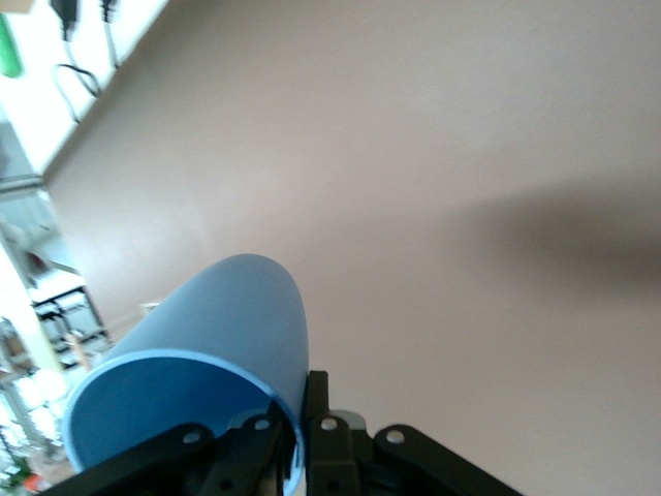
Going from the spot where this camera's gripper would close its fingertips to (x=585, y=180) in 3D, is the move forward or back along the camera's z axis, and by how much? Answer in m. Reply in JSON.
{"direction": "forward", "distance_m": 0.120}

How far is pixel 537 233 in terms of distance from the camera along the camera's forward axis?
0.317 meters

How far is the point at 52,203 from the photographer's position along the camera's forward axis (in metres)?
1.124

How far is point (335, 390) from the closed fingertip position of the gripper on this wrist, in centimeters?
42.1

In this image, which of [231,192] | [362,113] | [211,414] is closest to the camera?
[211,414]

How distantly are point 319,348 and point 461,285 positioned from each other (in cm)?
24.5

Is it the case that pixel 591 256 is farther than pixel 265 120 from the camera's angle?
No

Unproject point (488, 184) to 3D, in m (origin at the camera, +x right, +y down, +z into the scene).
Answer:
(0.128, -0.054, 0.329)

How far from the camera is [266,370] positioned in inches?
4.76

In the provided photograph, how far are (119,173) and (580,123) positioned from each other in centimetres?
77.5

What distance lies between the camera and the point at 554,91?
0.278 m

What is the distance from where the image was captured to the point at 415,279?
409 mm

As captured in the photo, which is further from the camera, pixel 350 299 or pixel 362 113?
pixel 350 299

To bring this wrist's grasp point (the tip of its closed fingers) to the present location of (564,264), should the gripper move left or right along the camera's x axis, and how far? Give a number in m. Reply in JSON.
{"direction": "right", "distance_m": 0.192}

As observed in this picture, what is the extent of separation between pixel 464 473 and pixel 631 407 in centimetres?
30.9

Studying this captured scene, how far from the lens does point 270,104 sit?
17.96 inches

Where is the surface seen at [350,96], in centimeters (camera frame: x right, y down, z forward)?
(1.7, -14.8, 38.5)

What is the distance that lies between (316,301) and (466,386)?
207 mm

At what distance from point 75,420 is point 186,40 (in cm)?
51.8

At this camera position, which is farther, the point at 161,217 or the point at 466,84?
the point at 161,217

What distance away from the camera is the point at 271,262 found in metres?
0.185

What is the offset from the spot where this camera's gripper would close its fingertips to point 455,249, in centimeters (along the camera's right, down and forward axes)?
(12.4, -6.0, 20.4)

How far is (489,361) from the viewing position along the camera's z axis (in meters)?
0.385

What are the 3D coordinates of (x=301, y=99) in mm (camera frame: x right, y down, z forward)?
(-34, -159, 424)

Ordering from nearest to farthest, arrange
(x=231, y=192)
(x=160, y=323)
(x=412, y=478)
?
(x=412, y=478) < (x=160, y=323) < (x=231, y=192)

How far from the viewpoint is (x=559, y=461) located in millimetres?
373

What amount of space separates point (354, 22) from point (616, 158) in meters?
0.240
